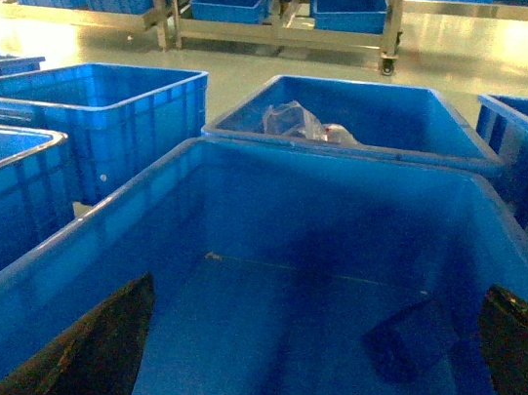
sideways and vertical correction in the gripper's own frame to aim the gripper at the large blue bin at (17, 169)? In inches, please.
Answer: 10.5 left; 3.6 down
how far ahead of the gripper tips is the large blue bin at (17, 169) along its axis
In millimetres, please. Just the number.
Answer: 278
